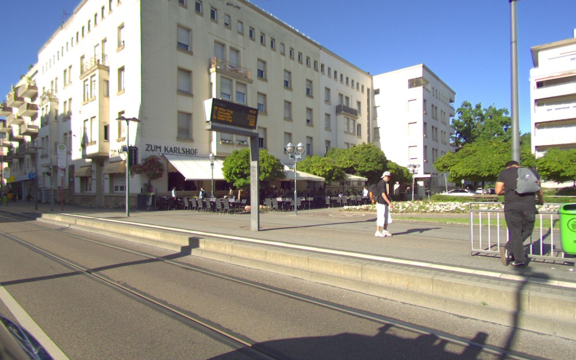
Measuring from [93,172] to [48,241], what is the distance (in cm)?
2052

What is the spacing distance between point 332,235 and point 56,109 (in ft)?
124

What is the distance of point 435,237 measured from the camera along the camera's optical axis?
8.36 m

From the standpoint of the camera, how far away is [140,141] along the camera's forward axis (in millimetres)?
22064

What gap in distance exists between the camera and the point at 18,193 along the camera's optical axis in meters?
52.7

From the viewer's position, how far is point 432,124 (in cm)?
4876

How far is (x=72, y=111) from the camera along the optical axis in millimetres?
31414

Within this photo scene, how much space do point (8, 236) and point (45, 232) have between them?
3.60 feet

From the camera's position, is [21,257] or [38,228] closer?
[21,257]

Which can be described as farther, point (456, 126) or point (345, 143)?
point (456, 126)

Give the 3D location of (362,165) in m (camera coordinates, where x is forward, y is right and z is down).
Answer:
(32.69, 7.60, -1.43)

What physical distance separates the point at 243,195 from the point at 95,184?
12.7m

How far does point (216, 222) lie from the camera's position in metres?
12.8

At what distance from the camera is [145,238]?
353 inches

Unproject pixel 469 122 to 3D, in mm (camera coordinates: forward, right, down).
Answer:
(72403, 40611, -12397)

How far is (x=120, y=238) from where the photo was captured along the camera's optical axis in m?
9.69

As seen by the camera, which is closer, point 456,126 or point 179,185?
point 179,185

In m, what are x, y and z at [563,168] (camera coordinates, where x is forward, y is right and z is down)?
(25.72, 21.79, -0.84)

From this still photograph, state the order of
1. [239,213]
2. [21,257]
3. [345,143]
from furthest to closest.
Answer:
[345,143], [239,213], [21,257]

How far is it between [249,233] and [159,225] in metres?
3.90

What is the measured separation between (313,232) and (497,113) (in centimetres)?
7529

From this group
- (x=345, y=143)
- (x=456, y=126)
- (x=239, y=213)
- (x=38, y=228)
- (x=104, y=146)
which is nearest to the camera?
(x=38, y=228)

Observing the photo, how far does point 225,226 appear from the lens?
10908 mm
